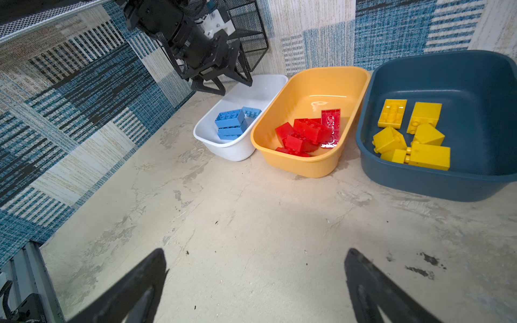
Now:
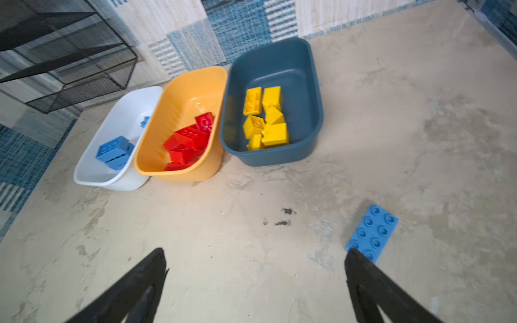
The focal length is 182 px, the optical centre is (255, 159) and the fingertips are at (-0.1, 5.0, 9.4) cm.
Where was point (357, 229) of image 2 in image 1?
out of view
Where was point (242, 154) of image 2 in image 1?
[382, 162]
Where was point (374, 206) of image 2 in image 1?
out of view
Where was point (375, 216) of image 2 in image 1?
out of view
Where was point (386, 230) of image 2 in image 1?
out of view
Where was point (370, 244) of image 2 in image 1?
out of view
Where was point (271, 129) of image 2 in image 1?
[423, 149]
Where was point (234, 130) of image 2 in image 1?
[366, 137]
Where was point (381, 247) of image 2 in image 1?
out of view
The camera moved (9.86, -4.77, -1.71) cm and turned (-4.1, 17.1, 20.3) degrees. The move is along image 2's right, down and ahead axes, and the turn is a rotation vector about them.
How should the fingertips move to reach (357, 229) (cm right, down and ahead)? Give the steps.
Match in image 1: out of view, so can't triangulate
Depth ≈ 22.0 cm
Right of the camera ≈ 12.4 cm
Down from the camera ≈ 8.0 cm
From the fingertips = (right, down, depth) - fingertips = (12.4, 8.0, 22.0) - (-0.1, 5.0, 9.4) = (12.5, 3.0, 12.6) cm
Would the fingertips close on that exact spot? no
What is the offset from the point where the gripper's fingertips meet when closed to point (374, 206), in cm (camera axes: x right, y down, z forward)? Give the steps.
Match in image 1: out of view, so can't triangulate
Depth ≈ 22.3 cm
Right of the camera ≈ 14.6 cm
Down from the camera ≈ 5.5 cm
From the fingertips = (right, down, depth) - fingertips = (14.6, 5.5, 22.3) - (-0.1, 5.0, 9.4) = (14.7, 0.5, 12.9) cm
Would the fingertips close on that exact spot? no
